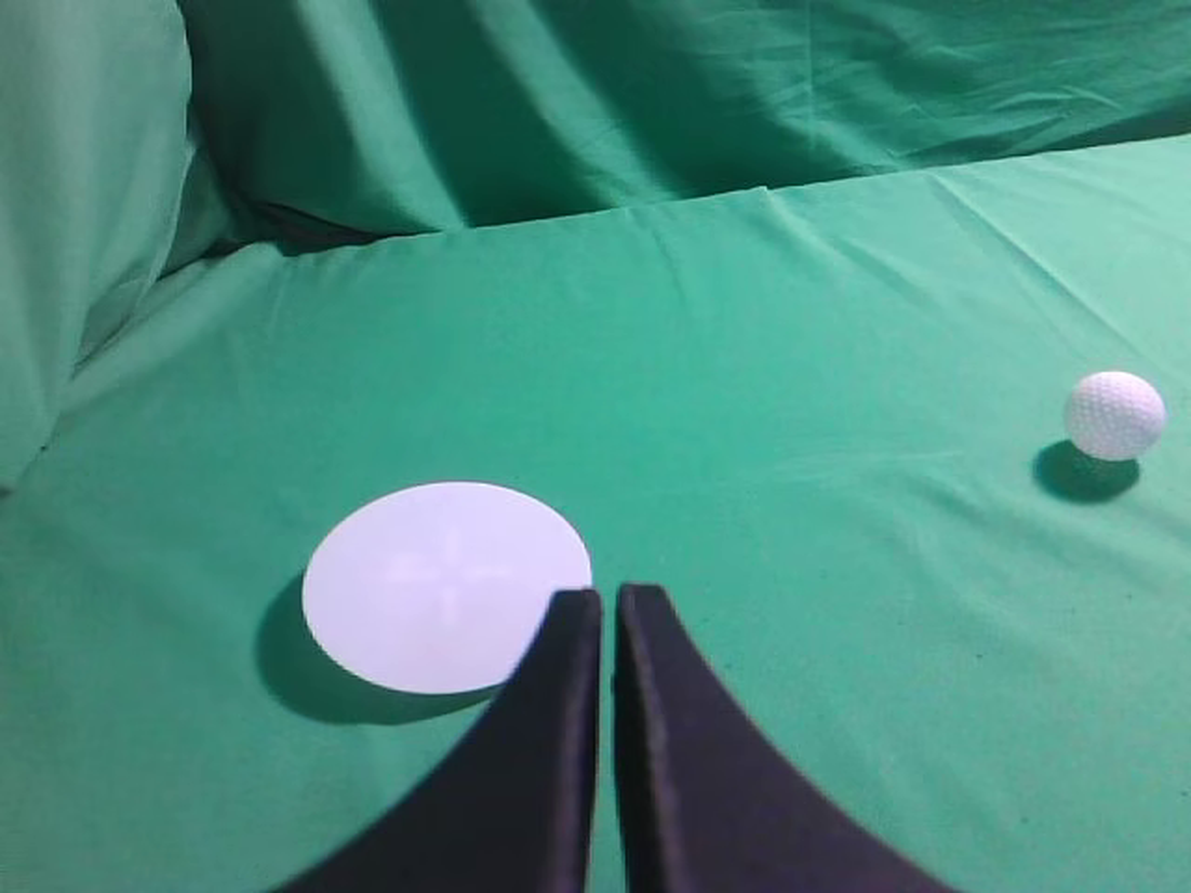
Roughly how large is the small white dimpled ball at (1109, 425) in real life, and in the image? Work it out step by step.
Actual size ≈ 3.9 cm
Edge pixels: (1094, 457), (1134, 377)
Size in pixels = √((1134 - 1094)² + (457 - 377)²) = 89 px
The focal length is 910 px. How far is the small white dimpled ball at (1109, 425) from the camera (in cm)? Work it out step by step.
Distance = focal length · actual size / size in pixels = 910 · 3.9 / 89 = 39.9 cm
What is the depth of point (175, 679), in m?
0.36
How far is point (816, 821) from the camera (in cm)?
6.9
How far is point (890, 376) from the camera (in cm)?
49.6
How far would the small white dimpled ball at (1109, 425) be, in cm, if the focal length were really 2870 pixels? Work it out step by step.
Distance = focal length · actual size / size in pixels = 2870 · 3.9 / 89 = 125.8 cm
